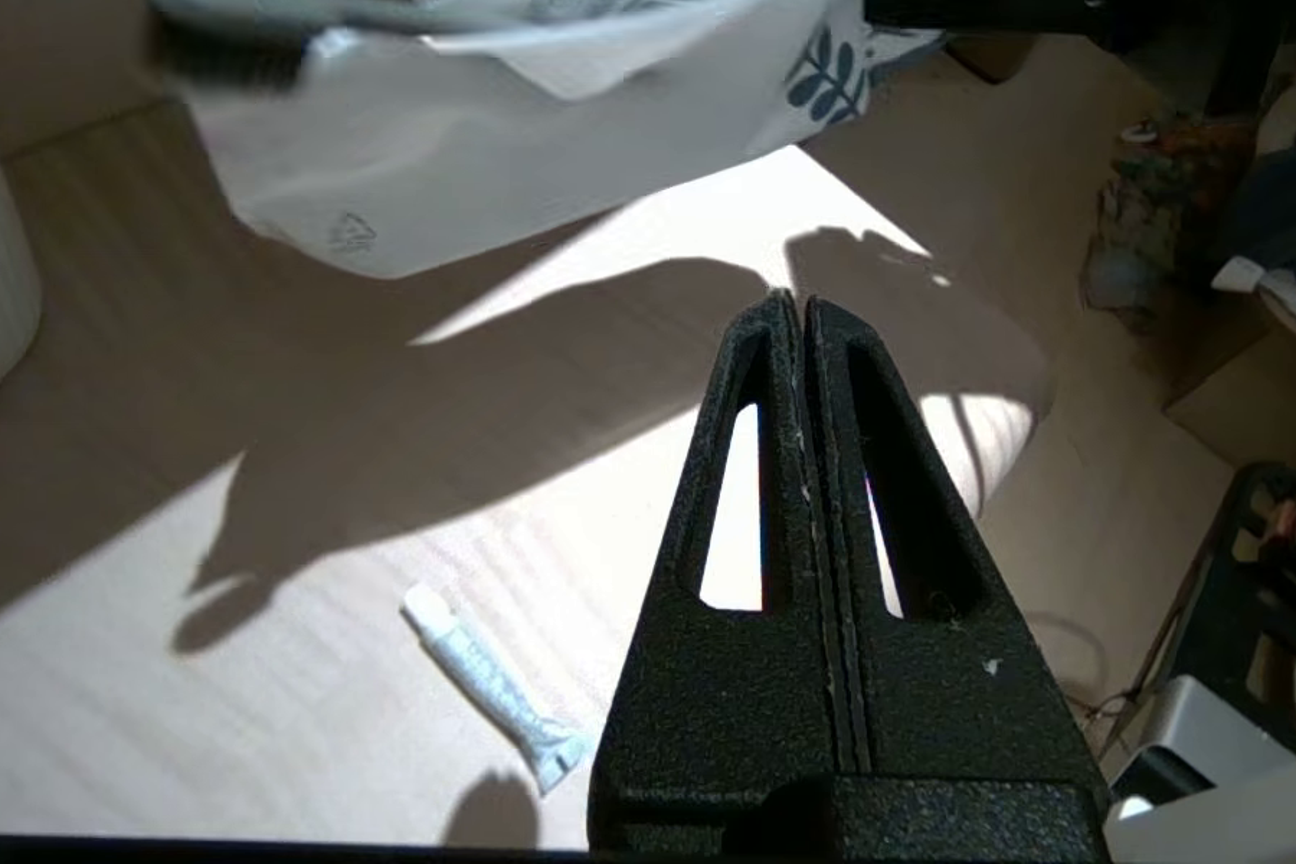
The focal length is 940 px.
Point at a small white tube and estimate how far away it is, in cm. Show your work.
Location: (493, 689)
Opposite edges: (402, 605), (568, 771)
Span in the image = sqrt((568 - 402)^2 + (771 - 605)^2) = 235 px
True span ≈ 7.1 cm
Depth = focal length * true span / span in the image = 940 * 7.1 / 235 = 28.4 cm
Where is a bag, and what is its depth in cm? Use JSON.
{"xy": [486, 146], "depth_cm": 20.4}
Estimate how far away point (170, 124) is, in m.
0.363
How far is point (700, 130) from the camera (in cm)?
23.9
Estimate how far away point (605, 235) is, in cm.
40.6
